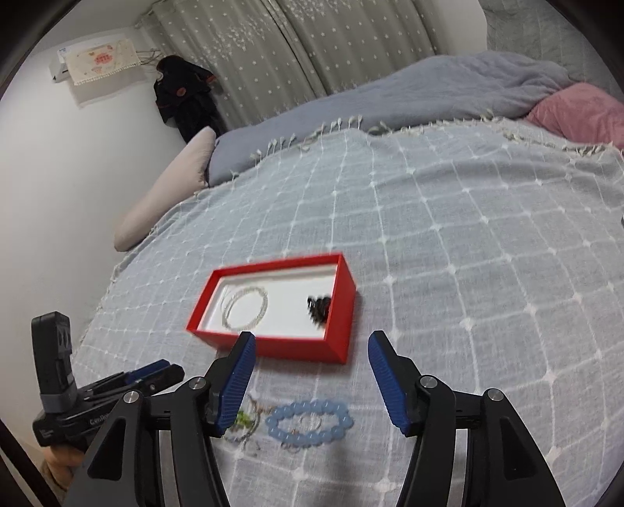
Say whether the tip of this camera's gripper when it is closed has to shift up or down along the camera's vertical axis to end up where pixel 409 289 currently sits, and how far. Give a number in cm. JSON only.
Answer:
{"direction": "up", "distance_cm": 2.1}

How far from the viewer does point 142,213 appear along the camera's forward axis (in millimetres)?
796

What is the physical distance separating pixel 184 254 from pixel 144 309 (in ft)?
0.551

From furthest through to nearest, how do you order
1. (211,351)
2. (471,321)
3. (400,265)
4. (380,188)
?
(380,188)
(211,351)
(400,265)
(471,321)

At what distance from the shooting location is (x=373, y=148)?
49.4 cm

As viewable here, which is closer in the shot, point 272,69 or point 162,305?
point 162,305

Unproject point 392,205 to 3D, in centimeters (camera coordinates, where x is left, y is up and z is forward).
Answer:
(-11.9, 10.4, 33.7)

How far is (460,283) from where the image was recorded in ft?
0.704

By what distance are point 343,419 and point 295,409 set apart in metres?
0.049

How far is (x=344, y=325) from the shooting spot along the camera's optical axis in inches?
8.67

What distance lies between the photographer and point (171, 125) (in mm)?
1704

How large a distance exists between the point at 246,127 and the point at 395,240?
1.024 m

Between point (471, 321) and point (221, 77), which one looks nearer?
point (471, 321)

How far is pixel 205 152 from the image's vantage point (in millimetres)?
855

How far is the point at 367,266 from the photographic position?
283mm

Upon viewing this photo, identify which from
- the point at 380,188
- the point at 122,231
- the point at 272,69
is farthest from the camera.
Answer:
the point at 272,69

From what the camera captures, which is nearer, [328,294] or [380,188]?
[328,294]

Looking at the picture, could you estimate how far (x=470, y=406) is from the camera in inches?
2.49

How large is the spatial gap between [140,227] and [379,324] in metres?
1.000

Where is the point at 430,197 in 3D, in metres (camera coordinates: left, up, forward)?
(-0.174, 0.114, 0.315)

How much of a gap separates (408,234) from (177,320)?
389 mm

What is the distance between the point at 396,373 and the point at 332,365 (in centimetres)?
14.2

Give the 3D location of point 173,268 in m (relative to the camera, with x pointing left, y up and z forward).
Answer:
(0.335, 0.015, 0.507)

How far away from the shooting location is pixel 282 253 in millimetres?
363

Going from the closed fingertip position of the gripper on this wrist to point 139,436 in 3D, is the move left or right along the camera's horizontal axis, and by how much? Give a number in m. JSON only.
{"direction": "left", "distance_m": 0.053}

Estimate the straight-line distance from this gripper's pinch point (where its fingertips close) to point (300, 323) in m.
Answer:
0.091

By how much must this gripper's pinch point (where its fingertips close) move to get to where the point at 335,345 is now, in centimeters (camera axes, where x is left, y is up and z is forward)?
(-1.7, -2.2, 6.5)
